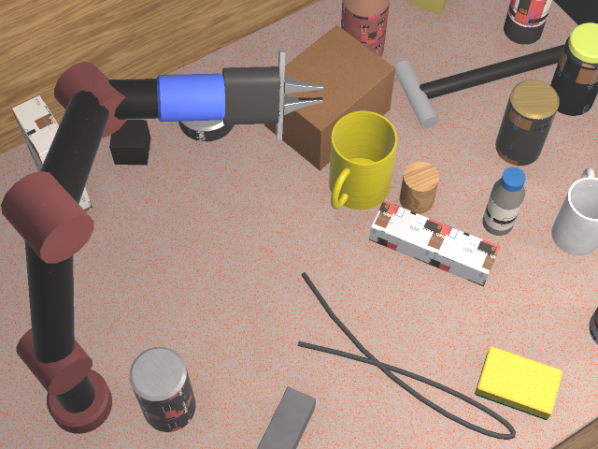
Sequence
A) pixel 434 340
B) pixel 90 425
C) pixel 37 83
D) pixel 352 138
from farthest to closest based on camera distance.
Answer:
pixel 37 83
pixel 352 138
pixel 434 340
pixel 90 425

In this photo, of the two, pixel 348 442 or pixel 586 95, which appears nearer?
pixel 348 442

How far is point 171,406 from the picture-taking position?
1.126 m

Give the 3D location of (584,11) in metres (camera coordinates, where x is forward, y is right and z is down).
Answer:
(1.651, 0.485, -0.361)

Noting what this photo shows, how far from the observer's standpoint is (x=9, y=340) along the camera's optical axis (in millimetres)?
1264

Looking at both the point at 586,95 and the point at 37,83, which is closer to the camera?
the point at 586,95

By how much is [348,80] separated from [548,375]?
477 mm

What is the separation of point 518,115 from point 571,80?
0.418 ft

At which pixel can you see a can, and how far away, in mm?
(163, 388), 1103 mm

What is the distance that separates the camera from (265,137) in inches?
56.02

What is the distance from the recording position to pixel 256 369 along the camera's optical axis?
1.244 meters

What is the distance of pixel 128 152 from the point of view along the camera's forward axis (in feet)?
4.496

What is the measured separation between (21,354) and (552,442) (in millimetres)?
643

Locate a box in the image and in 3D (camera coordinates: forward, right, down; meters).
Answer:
[342,94], at (1.338, 0.060, -0.180)

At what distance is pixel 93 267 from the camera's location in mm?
1317

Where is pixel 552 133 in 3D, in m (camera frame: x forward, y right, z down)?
(1.426, 0.372, -0.134)

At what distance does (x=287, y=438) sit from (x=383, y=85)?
51.3cm

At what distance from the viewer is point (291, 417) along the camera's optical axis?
1.176 meters

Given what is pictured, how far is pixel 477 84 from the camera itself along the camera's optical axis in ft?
4.779
